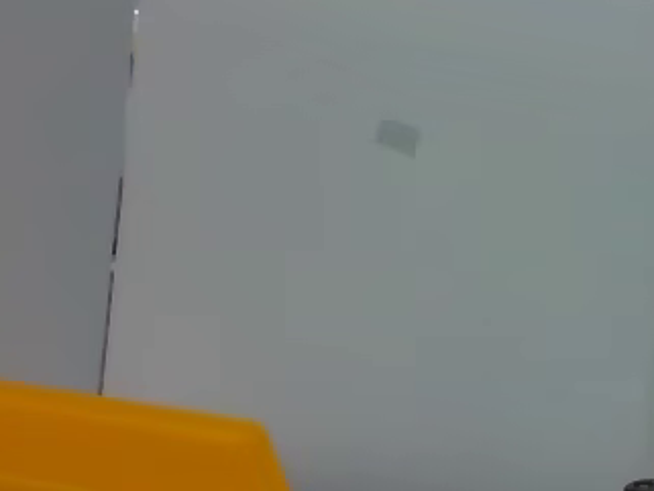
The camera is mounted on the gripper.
- point x=84, y=329 range from camera (mm): 897
- camera-to-point x=616, y=402 distance (mm): 875
- point x=430, y=288 distance to camera (mm): 892
